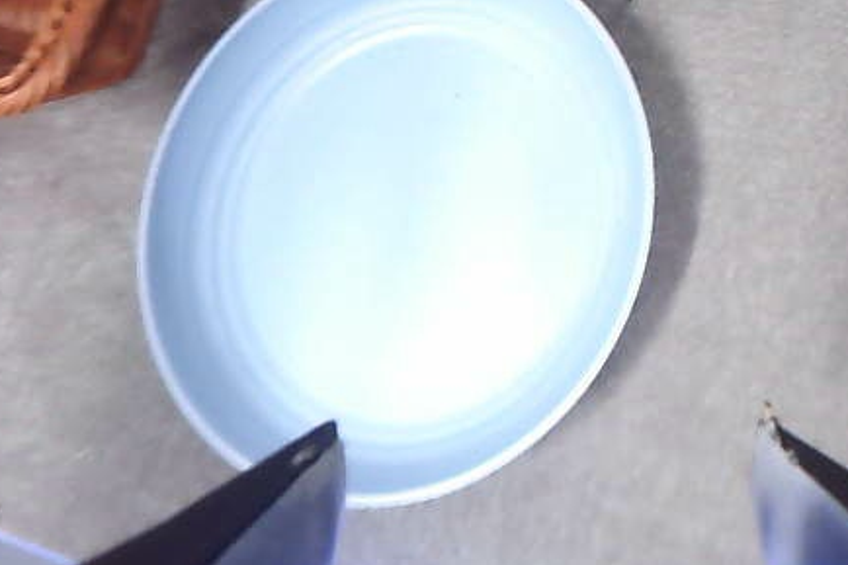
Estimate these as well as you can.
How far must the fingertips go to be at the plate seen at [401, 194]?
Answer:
21.5 centimeters
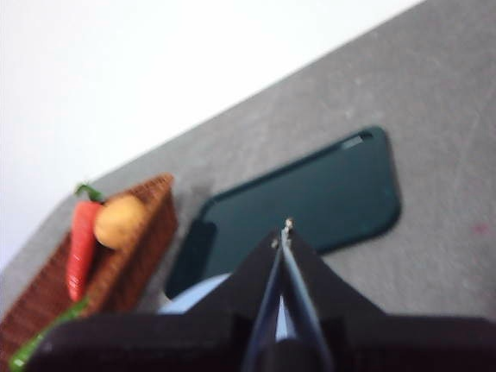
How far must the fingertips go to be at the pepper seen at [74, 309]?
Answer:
43.7 centimeters
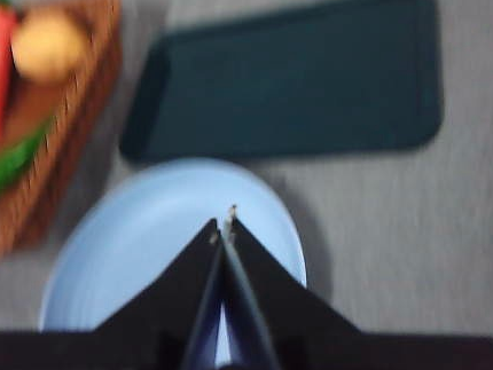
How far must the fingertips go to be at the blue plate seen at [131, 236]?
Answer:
29.4 centimeters
